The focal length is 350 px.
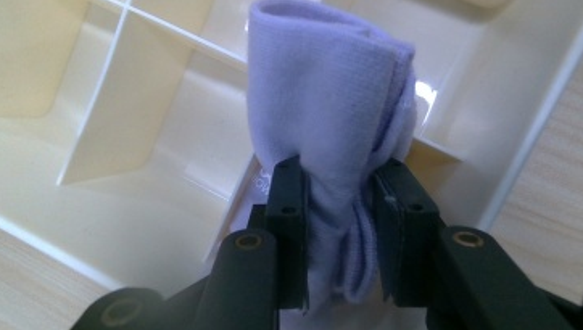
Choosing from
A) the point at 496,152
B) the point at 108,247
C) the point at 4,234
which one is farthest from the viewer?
the point at 4,234

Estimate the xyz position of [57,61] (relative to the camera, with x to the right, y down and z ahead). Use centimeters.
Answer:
(-10.9, -4.8, 16.6)

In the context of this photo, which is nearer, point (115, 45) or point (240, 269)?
point (240, 269)

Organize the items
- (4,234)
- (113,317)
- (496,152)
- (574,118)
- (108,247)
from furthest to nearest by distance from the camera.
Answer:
(4,234) → (574,118) → (108,247) → (496,152) → (113,317)

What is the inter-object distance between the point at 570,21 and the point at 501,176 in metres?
0.037

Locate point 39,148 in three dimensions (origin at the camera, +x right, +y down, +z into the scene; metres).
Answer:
(-0.100, -0.006, 0.142)

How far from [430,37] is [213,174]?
0.112 metres

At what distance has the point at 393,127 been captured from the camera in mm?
90

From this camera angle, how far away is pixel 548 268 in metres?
0.143

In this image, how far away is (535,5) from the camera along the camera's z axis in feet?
0.322

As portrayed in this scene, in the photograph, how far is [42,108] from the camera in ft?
0.559

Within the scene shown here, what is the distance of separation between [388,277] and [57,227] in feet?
0.293

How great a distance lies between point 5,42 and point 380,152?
0.152 metres

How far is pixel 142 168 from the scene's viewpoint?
0.534ft

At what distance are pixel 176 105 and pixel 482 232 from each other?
0.138 meters

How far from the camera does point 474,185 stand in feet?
0.272

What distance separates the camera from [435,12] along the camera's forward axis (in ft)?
0.464

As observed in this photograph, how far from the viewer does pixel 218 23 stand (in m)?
0.157

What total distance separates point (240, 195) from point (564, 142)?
13.3cm

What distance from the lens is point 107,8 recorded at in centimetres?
16.7

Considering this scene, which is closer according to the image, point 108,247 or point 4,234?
point 108,247

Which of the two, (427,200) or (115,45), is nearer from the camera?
(427,200)

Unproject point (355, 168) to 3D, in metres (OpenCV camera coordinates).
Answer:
(0.016, 0.001, 0.088)
